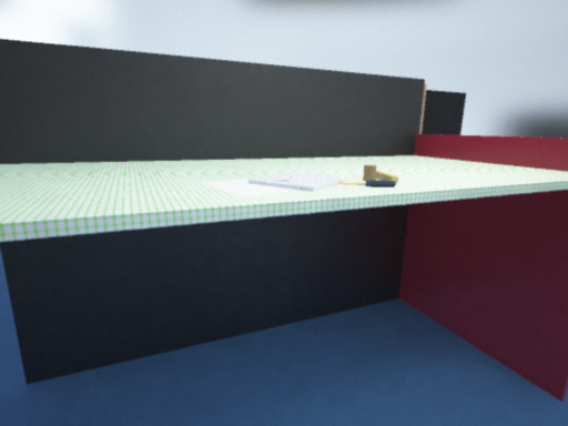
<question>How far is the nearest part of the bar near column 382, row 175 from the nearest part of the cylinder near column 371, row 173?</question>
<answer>Roughly 2 centimetres</answer>
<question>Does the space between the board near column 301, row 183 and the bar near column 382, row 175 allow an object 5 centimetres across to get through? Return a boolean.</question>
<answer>True</answer>
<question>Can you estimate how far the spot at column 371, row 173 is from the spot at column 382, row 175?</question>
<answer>Roughly 5 centimetres</answer>
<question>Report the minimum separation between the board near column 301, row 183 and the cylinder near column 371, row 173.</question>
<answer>Roughly 5 centimetres</answer>
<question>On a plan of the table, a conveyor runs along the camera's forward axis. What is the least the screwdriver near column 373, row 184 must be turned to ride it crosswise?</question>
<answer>Roughly 2°</answer>
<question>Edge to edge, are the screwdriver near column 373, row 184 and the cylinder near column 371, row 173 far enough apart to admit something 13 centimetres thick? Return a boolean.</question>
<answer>False</answer>
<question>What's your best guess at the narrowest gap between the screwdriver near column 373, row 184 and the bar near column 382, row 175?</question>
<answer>Roughly 5 centimetres</answer>
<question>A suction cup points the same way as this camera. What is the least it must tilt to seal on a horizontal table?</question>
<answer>Roughly 76°</answer>
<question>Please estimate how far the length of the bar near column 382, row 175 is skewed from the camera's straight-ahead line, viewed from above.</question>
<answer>Roughly 7°</answer>
